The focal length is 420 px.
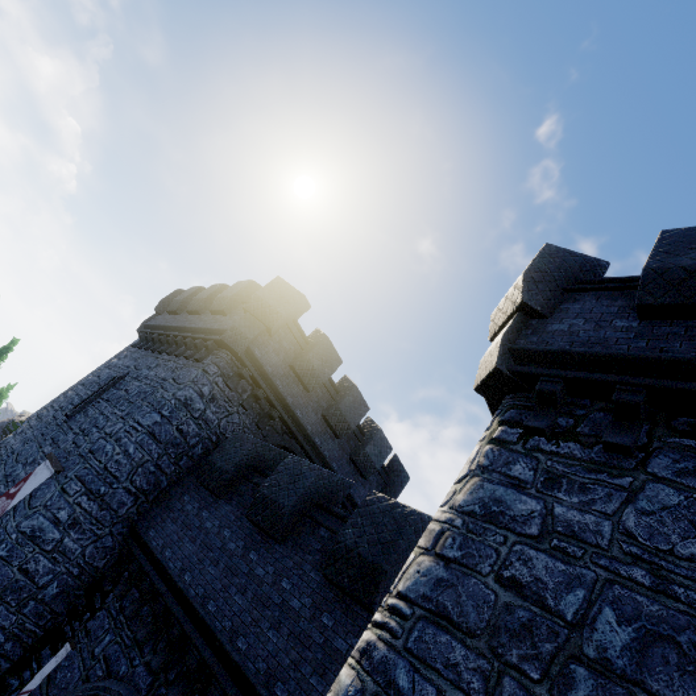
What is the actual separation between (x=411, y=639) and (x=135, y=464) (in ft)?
35.1

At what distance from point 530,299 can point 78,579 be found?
13688 mm

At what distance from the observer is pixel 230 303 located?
16305 millimetres

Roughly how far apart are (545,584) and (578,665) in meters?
0.71

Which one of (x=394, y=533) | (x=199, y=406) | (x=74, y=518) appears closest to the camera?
(x=394, y=533)

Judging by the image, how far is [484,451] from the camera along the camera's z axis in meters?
6.26

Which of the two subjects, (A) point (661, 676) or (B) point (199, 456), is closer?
(A) point (661, 676)

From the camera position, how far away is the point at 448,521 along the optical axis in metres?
5.61

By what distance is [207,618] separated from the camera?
29.0 ft

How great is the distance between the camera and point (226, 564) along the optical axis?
388 inches

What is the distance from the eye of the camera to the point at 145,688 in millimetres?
8886

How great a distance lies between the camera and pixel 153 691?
876 cm

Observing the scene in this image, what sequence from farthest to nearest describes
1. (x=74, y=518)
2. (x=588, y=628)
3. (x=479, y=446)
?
(x=74, y=518)
(x=479, y=446)
(x=588, y=628)

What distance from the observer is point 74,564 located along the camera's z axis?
469 inches

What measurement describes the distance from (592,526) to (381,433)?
13814mm

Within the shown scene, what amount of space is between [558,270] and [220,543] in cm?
970

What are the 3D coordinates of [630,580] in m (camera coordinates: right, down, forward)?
(2.74, 2.24, 4.23)

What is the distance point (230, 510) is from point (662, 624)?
9.62 meters

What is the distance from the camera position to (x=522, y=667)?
13.4 feet

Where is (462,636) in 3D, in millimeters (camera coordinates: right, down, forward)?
(1172, 2953, 4520)

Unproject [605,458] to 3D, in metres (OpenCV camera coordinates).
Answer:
(3.18, 1.35, 5.32)

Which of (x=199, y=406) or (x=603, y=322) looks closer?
(x=603, y=322)

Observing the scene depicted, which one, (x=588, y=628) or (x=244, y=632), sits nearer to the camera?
(x=588, y=628)
